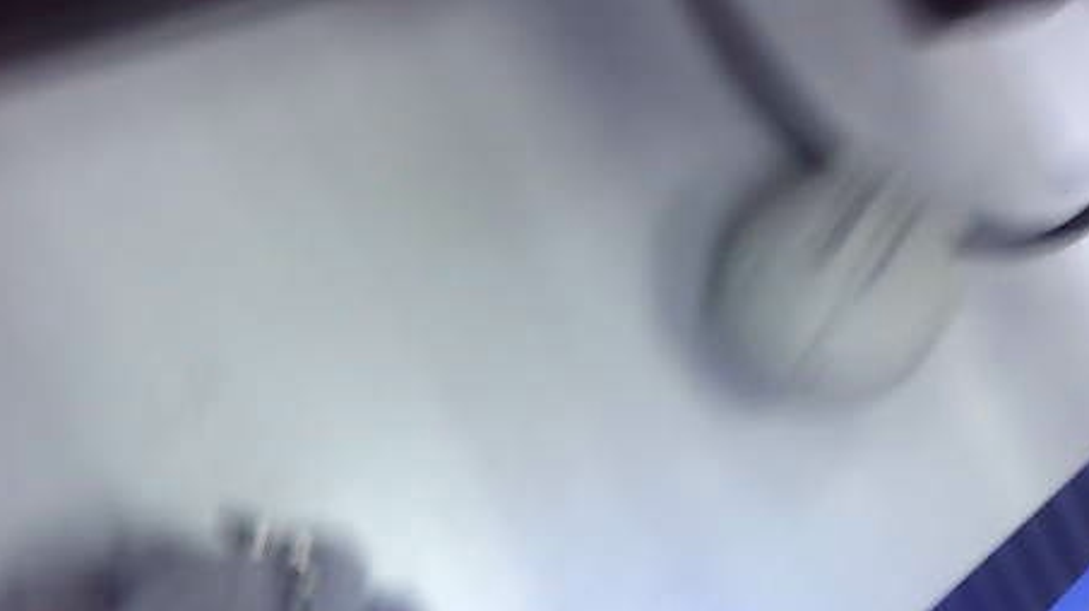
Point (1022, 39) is 0.0 cm above the work surface.
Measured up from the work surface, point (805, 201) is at 3.3 cm.
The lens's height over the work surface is 23.3 cm.
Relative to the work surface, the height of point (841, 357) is 3.8 cm.
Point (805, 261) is 3.8 cm above the work surface.
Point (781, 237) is 3.3 cm above the work surface.
